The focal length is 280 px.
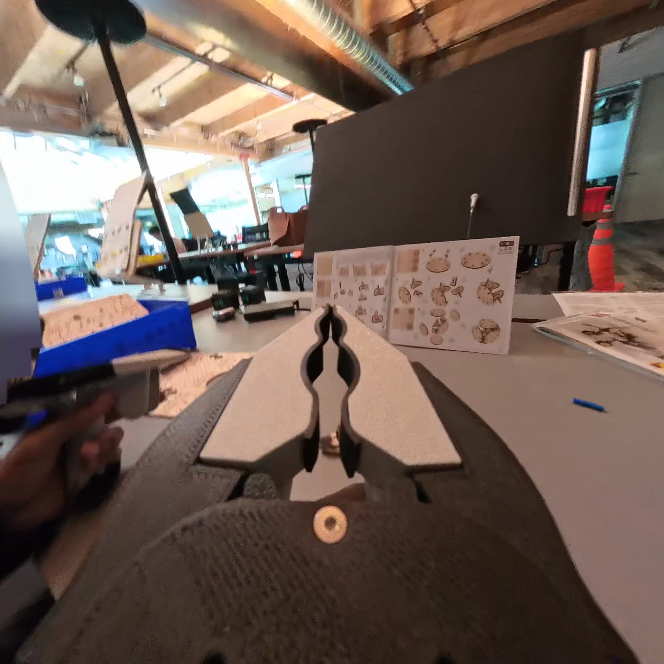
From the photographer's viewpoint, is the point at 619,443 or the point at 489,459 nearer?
the point at 489,459

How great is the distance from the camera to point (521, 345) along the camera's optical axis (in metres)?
0.420

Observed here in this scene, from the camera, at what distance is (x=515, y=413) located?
0.294 meters

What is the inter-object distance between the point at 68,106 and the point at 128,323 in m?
6.941

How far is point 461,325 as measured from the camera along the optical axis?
16.89 inches

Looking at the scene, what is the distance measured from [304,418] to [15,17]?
5660 millimetres

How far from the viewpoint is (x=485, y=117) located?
42.5cm

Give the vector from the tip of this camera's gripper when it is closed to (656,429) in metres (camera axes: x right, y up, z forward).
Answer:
(0.292, -0.102, 0.098)

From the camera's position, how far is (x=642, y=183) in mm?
4909

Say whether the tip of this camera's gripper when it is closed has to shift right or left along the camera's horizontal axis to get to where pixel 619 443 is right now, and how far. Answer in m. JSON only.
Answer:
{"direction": "right", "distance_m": 0.250}

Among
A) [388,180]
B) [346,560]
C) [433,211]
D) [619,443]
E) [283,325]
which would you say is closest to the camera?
[346,560]

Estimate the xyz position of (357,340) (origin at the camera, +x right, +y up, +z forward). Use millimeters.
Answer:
(9, -3, 105)

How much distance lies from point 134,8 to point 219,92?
4435mm

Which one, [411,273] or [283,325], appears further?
[283,325]

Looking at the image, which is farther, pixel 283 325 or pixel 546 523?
pixel 283 325

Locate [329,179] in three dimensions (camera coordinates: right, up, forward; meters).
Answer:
(-0.005, 0.320, 0.583)

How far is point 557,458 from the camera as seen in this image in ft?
0.783

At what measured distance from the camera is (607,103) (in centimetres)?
473.6

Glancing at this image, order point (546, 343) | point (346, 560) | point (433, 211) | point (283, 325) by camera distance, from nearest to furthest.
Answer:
point (346, 560)
point (546, 343)
point (433, 211)
point (283, 325)

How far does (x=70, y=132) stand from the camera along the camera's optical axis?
468.7 centimetres

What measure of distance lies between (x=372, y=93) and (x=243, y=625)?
611.6cm

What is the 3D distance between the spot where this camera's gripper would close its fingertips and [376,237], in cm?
40.9

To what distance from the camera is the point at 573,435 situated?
0.845ft

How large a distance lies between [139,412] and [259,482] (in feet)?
0.898

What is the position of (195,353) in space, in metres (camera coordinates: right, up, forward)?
(-0.279, -0.045, 0.569)

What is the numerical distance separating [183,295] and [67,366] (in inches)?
28.28

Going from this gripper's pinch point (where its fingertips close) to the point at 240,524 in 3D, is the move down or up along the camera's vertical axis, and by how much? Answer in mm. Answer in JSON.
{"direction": "down", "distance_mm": 49}
